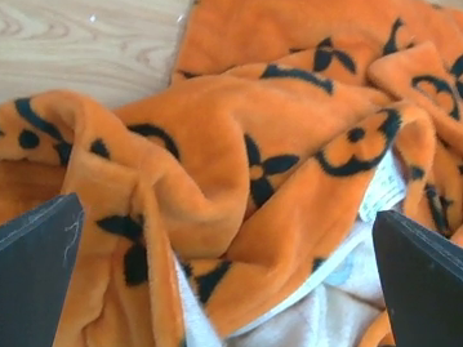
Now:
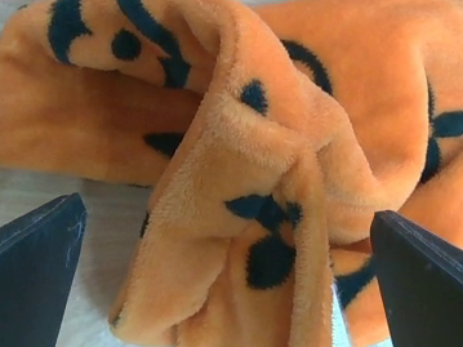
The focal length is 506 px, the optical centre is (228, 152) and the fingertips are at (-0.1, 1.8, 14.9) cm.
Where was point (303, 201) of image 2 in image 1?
[144, 210]
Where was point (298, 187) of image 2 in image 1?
[140, 202]
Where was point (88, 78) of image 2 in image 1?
[7, 167]
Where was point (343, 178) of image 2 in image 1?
[182, 201]
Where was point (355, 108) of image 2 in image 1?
[195, 161]
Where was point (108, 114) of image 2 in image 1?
[23, 189]
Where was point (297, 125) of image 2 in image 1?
[133, 163]
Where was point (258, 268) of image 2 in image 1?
[131, 270]
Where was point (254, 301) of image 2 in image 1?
[133, 295]
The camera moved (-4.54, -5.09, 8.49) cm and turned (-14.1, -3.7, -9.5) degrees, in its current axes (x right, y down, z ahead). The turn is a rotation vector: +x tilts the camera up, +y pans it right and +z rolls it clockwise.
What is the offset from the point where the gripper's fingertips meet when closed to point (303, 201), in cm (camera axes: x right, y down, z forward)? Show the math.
Same point in image 1: (144, 210)
Lens distortion: small
Corrected for the turn = (144, 210) rotated by (14.1, 3.7, 9.5) degrees = (179, 73)
Parallax in y = 73 − 201 = -128 px
Pixels from centre = 73 − 152 = -79 px
Depth = (focal length × move down − pixels from centre × move ahead) / parallax = (506 × (-5.09) − (-79) × 8.49) / (-128) = (-2575.54 − (-670.71)) / (-128) = -1904.83 / (-128) = 14.9 cm
Right of the camera = (x − centre x) × depth / focal length = (303 − 228) × 14.9 / 506 = 2.2 cm
Down from the camera = (y − centre y) × depth / focal length = (201 − 152) × 14.9 / 506 = 1.4 cm
From the fingertips = (right, down, depth) − fingertips = (2.2, 1.4, 14.9) − (-0.1, 1.8, 14.9) = (2.3, -0.4, 0.0) cm
Between the fingers? maybe
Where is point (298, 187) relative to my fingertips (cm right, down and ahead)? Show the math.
Same point in image 1: (140, 202)
Lens distortion: small
Corrected for the turn = (140, 202) rotated by (14.1, 3.7, 9.5) degrees = (176, 65)
Parallax in x = 176 − 298 = -122 px
Pixels from centre = 176 − 228 = -52 px
Depth = (focal length × move right − pixels from centre × move ahead) / parallax = (506 × (-4.54) − (-52) × 8.49) / (-122) = (-2297.24 − (-441.48)) / (-122) = -1855.76 / (-122) = 15.2 cm
Right of the camera = (x − centre x) × depth / focal length = (298 − 228) × 15.2 / 506 = 2.1 cm
Down from the camera = (y − centre y) × depth / focal length = (187 − 152) × 15.2 / 506 = 1.1 cm
From the fingertips = (right, down, depth) − fingertips = (2.1, 1.1, 15.2) − (-0.1, 1.8, 14.9) = (2.2, -0.7, 0.3) cm
Between the fingers? maybe
